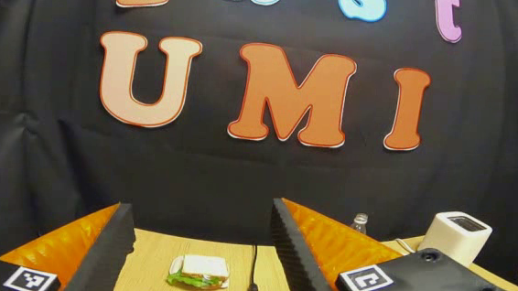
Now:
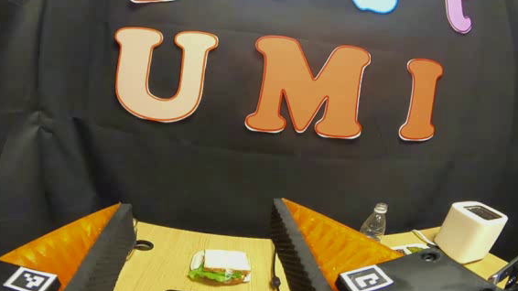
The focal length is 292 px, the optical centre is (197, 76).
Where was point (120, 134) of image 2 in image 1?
[103, 137]
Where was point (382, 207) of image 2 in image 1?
[362, 217]
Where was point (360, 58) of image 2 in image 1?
[345, 66]
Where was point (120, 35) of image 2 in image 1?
[105, 39]
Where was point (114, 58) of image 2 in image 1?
[99, 62]
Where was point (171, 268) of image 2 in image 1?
[150, 272]
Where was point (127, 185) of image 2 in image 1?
[110, 188]
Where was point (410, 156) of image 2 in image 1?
[394, 165]
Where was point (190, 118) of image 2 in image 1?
[173, 124]
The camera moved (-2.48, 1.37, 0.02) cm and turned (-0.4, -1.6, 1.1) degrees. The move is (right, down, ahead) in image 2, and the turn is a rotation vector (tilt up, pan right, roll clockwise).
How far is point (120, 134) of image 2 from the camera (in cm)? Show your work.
Same point in image 1: (103, 137)
Lens distortion: too large to triangulate
Depth ~ 90.3 cm
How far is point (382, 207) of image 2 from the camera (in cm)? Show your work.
Same point in image 1: (362, 217)
Lens distortion: too large to triangulate
Depth ~ 51.4 cm
